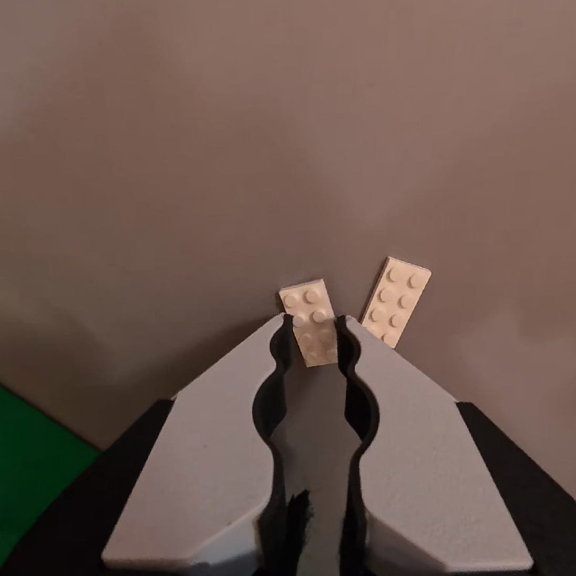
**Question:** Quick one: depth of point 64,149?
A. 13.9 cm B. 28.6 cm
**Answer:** A

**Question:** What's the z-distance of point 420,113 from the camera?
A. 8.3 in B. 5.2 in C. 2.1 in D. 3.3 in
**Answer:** B

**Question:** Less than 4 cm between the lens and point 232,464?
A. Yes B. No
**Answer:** B

